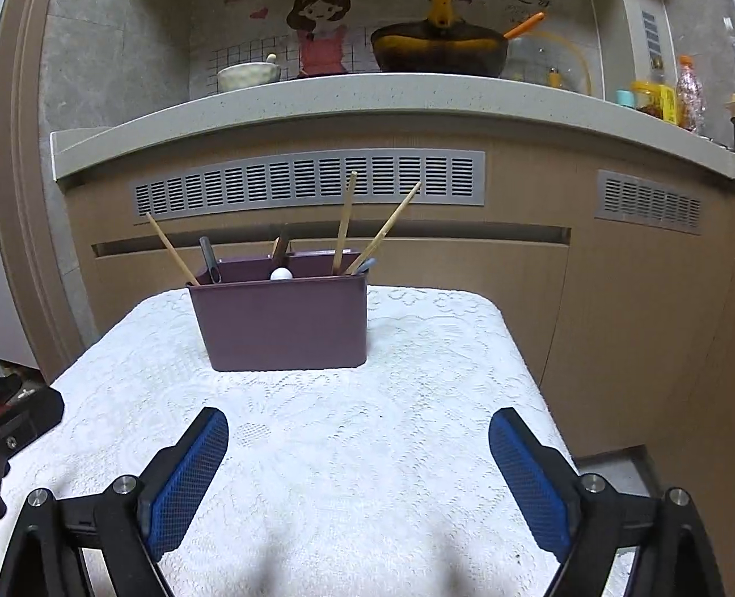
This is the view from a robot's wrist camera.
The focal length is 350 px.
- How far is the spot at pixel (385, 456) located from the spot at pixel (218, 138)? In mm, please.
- ~493 mm
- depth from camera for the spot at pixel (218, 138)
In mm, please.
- ~465 mm
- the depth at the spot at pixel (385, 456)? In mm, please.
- ~256 mm
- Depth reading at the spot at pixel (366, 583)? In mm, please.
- ~157 mm
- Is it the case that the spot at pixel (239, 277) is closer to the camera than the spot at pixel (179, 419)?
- no
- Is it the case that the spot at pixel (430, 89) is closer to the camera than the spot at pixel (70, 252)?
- yes
